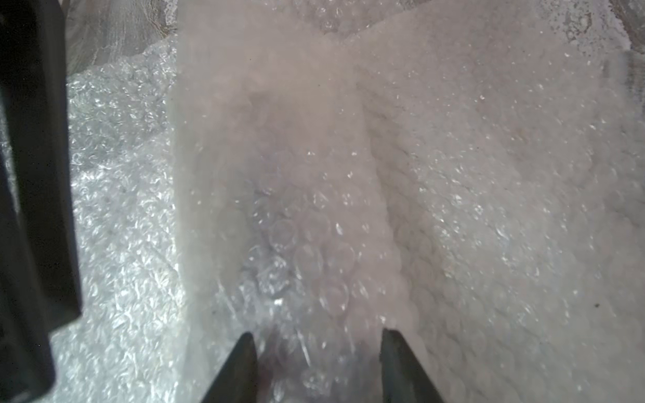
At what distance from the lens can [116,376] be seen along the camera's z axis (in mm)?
170

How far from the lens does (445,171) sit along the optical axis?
0.167m

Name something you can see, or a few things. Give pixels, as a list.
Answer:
- roll (276, 198)

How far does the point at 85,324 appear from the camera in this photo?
18.0cm

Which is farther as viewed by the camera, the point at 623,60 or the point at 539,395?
the point at 623,60

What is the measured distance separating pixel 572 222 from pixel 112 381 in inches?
8.41

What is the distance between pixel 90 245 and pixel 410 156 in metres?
0.175

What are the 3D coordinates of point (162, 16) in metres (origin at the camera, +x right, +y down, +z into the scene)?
(-0.115, -0.125, 0.238)

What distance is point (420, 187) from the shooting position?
0.167m

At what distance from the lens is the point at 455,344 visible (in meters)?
0.147

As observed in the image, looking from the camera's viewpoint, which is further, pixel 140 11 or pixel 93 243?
pixel 140 11

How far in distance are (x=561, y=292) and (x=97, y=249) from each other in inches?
8.66

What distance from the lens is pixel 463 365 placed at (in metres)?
0.144

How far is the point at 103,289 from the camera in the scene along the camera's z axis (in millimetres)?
183

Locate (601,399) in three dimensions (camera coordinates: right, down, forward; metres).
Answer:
(0.099, 0.064, 0.133)

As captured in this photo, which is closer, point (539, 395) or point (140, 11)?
point (539, 395)

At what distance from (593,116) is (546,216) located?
0.054 metres

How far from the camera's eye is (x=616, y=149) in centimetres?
15.5
